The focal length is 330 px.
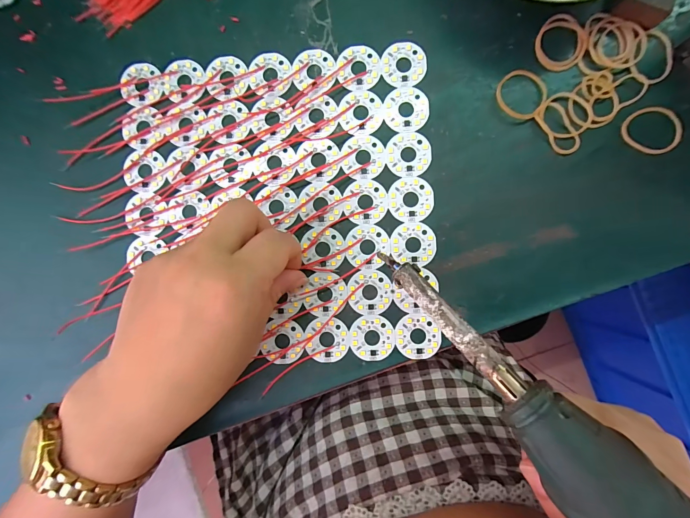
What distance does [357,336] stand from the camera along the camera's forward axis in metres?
0.223

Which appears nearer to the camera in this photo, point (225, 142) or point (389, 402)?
point (225, 142)

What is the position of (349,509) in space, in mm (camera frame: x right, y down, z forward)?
(4, 188, 246)

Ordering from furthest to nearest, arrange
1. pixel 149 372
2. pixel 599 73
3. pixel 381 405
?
pixel 381 405, pixel 599 73, pixel 149 372

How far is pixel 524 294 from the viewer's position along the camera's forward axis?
0.718 feet

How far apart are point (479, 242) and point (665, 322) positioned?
74.0 cm

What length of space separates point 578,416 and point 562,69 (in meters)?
0.215

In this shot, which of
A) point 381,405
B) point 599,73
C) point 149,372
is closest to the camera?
point 149,372

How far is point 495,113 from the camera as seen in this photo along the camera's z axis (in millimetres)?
223

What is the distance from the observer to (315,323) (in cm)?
22.4

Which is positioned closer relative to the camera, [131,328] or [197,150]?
[131,328]

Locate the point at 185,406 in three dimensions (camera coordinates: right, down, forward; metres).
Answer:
(-0.075, 0.069, 0.154)

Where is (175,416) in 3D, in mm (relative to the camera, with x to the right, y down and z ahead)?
(-81, 75, 156)

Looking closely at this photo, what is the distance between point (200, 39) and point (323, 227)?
160mm

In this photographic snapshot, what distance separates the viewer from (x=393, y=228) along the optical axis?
22.3 centimetres

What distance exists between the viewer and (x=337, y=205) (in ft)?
0.737

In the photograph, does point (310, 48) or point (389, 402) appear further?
point (389, 402)

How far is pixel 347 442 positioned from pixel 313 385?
8.9 cm

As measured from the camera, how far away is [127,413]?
15.2 cm

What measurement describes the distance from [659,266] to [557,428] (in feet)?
0.497

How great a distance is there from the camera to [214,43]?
23.1cm

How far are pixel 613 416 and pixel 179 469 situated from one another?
89.8cm

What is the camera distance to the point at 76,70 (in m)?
0.235
